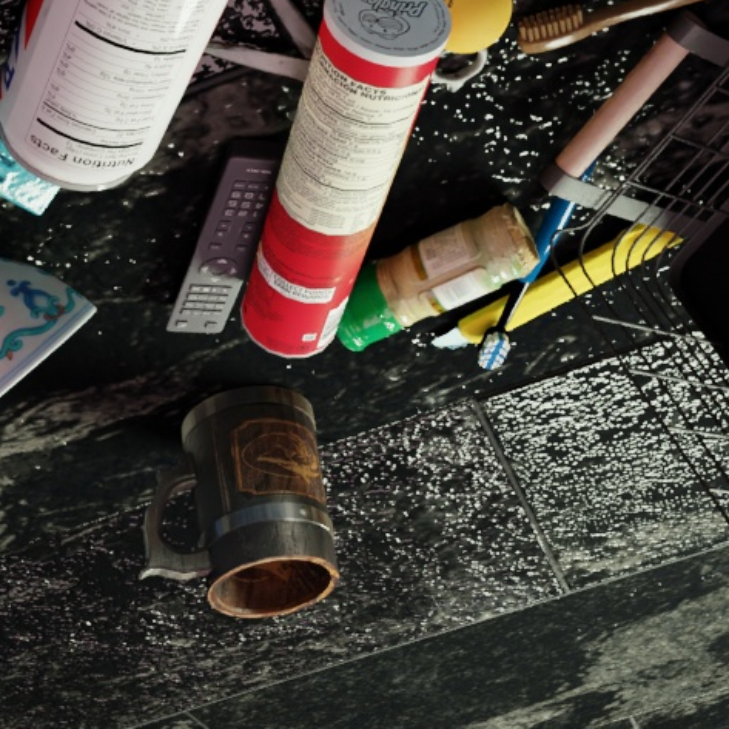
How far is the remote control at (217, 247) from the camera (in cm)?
70.7
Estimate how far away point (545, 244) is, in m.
0.75
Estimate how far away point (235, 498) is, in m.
0.77
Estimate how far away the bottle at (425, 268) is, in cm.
73.8
